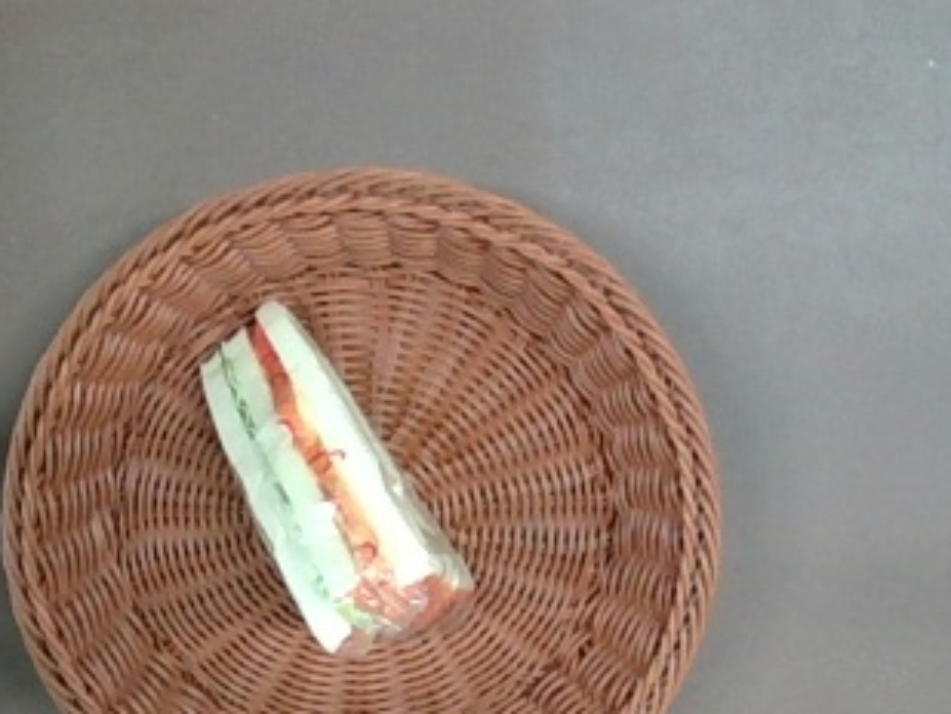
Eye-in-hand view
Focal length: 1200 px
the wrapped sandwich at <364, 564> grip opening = 2 in
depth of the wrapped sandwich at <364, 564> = 18 in
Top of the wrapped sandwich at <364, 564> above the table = 4 in
